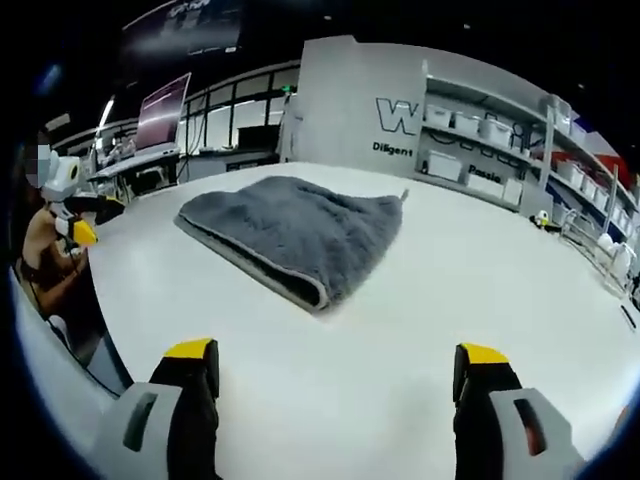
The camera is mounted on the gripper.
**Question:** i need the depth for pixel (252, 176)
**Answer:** 2 feet, roughly.

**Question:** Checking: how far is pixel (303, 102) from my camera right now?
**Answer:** It's about 8 feet away.

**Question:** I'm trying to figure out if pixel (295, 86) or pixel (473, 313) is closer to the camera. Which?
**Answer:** pixel (473, 313)

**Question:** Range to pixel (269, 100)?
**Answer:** It's 10 feet away.

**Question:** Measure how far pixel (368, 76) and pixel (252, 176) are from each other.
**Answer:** It's about 8 feet.

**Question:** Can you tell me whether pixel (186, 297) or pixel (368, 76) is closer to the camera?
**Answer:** Closer: pixel (186, 297)

